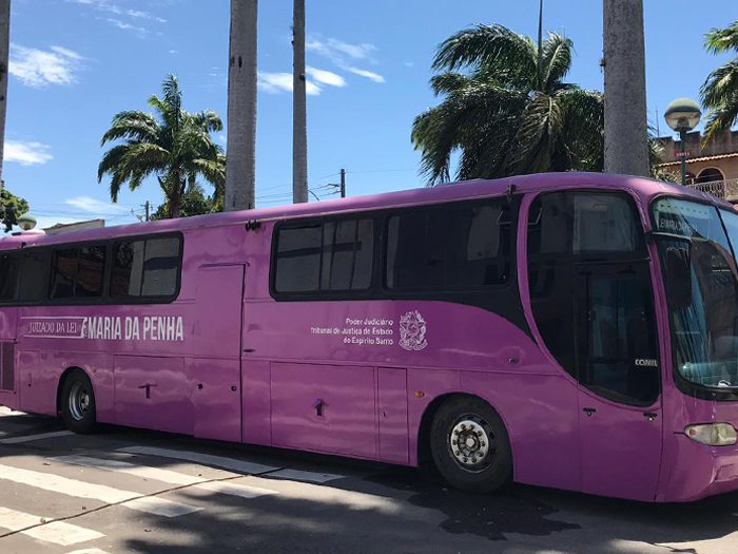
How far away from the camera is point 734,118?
17287mm

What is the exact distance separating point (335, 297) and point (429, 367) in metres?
1.49

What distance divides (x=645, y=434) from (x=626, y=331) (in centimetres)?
86

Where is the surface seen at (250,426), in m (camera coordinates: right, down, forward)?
(-1.49, 1.88, 8.99)

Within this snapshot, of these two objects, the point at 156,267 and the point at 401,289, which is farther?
the point at 156,267

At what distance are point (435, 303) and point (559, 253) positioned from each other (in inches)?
55.5

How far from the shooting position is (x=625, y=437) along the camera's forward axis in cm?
597

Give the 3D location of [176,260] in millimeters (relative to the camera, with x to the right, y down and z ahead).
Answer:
(-2692, -236, 10016)

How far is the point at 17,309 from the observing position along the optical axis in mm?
12442

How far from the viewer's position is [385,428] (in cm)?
766

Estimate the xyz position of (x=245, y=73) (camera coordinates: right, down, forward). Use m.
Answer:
(-2.22, -3.65, 12.83)

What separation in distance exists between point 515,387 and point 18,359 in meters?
9.44

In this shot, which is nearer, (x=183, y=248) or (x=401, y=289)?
(x=401, y=289)

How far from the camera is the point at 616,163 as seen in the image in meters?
9.34

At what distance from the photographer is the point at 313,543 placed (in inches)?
218

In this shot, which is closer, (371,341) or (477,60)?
(371,341)

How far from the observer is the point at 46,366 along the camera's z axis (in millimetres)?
11937

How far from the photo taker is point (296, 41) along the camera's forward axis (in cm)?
1722

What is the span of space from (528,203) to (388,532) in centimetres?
328

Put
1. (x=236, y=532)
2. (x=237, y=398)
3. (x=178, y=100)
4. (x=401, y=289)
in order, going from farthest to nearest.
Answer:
1. (x=178, y=100)
2. (x=237, y=398)
3. (x=401, y=289)
4. (x=236, y=532)

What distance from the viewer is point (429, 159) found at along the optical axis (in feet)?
59.5

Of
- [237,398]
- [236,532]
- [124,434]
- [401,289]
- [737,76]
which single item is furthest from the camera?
[737,76]

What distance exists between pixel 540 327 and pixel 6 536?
16.0ft
